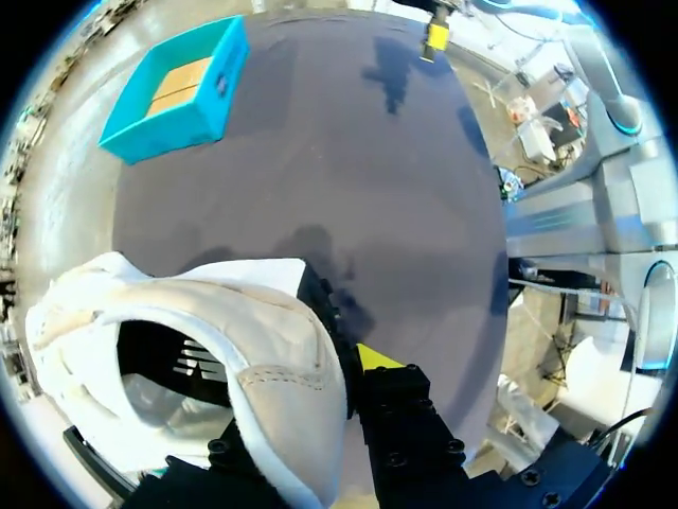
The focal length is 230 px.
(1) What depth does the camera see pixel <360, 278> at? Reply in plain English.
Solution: 0.400 metres from the camera.
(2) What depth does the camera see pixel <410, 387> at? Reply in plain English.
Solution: 0.070 metres from the camera.
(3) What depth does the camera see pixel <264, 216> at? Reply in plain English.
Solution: 0.386 metres from the camera.
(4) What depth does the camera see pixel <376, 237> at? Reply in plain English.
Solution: 0.405 metres from the camera.
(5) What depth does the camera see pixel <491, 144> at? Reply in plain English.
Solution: 1.291 metres from the camera.
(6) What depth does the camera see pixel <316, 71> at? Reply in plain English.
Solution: 0.406 metres from the camera.
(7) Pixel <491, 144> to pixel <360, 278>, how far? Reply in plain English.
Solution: I'd say 1.749 metres.
